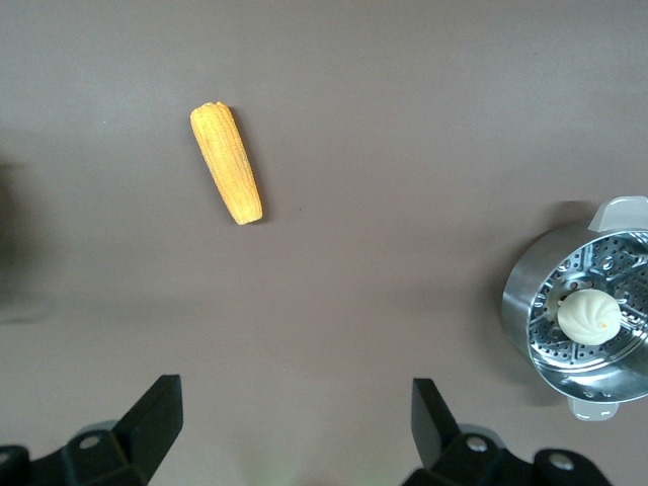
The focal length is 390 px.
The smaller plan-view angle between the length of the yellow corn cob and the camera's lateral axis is 71°.
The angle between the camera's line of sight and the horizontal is 76°.
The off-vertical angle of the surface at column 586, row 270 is 88°.
